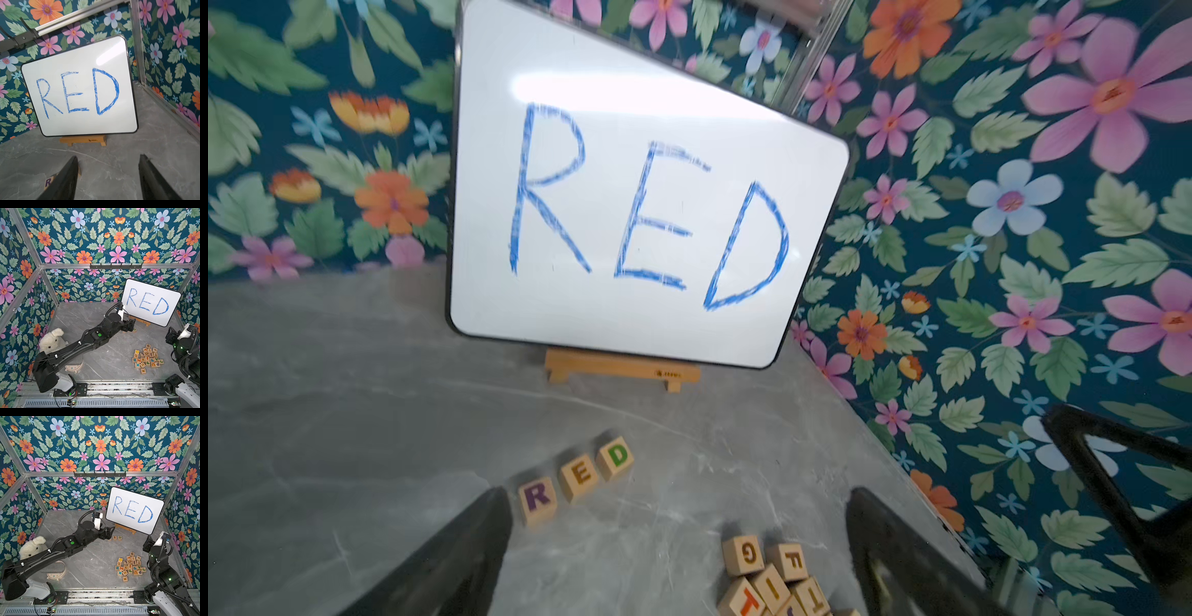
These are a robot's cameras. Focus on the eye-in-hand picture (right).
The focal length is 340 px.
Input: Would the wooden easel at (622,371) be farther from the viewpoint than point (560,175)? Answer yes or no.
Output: Yes.
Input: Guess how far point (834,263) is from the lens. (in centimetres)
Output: About 63.3 centimetres.
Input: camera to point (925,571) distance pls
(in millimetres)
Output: About 68 millimetres.
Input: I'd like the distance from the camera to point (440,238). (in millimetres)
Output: About 478 millimetres.
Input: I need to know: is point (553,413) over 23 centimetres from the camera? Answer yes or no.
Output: Yes.
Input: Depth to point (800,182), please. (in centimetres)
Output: About 41.3 centimetres.
